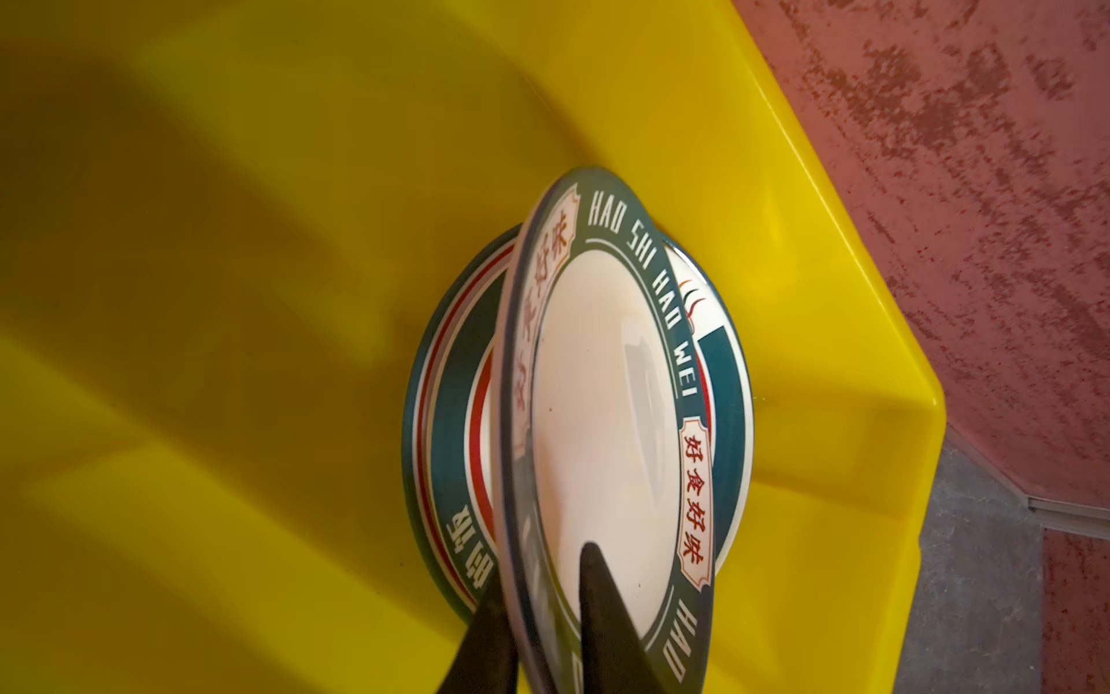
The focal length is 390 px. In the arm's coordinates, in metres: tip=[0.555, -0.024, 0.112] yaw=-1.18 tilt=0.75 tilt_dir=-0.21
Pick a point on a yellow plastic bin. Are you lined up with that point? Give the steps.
Yellow plastic bin: pixel (263, 165)
Spot straight below the gripper: (471, 508)
Error right in the picture ≈ -0.078 m
Error up in the picture ≈ 0.124 m
Picture right, in the arm's axes = (cos(yaw), sin(yaw)) = (cos(-1.18), sin(-1.18)) = (0.381, -0.925)
Picture up, in the arm's axes = (-sin(yaw), cos(yaw)) = (0.925, 0.381)
Move = error right × picture right + error up × picture up = -0.078 × (0.381, -0.925) + 0.124 × (0.925, 0.381) = (0.085, 0.119) m
New position = tip + move = (0.555, -0.024) + (0.085, 0.119) = (0.640, 0.095) m
Length of the move = √(0.085² + 0.119²) = 0.146 m
Lined up (within 0.02 m)? 0.146 ≥ 0.02, so no
